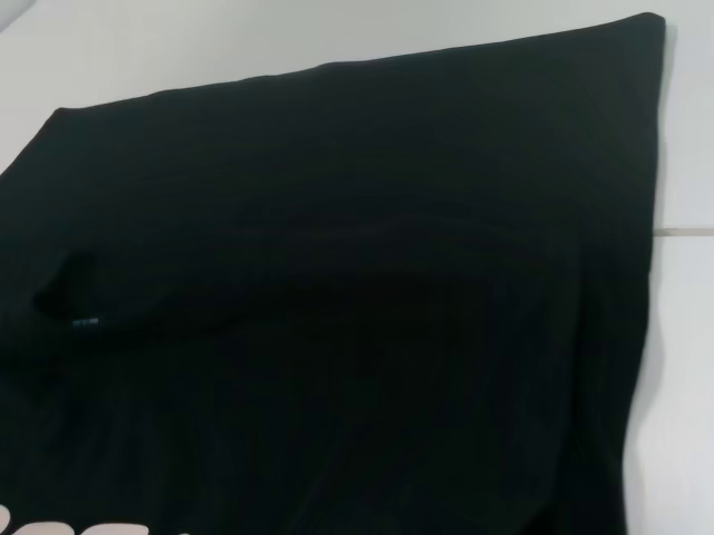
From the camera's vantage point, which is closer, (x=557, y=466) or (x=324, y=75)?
(x=557, y=466)

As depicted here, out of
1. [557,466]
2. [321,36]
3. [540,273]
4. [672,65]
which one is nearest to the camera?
[557,466]

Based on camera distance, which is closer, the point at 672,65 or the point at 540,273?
the point at 540,273

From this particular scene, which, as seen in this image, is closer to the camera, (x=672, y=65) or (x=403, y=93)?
(x=672, y=65)

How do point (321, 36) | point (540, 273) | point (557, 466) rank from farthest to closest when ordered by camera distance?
1. point (321, 36)
2. point (540, 273)
3. point (557, 466)

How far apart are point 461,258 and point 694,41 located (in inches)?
8.32

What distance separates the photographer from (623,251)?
314mm

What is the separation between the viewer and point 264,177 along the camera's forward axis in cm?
45.2

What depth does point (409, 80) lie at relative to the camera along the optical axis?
0.480m

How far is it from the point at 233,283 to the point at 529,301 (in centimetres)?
16.2

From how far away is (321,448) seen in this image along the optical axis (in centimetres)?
29.2

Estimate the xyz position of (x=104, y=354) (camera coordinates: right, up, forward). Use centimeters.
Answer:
(-14.4, -4.8, 37.8)

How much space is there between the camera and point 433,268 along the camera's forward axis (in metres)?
0.343

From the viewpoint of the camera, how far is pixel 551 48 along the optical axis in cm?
45.0

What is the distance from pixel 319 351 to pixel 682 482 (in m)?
0.166

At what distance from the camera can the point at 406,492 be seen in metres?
0.266

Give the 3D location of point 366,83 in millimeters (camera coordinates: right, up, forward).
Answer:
(2, 137, 496)

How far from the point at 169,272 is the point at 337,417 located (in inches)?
6.32

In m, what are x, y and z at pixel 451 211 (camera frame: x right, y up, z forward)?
(0.048, 0.032, 0.370)

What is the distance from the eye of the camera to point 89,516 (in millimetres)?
305

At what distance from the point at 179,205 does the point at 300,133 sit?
98 mm

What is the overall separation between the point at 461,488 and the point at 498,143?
0.214 m

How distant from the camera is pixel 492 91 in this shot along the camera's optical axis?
1.433ft
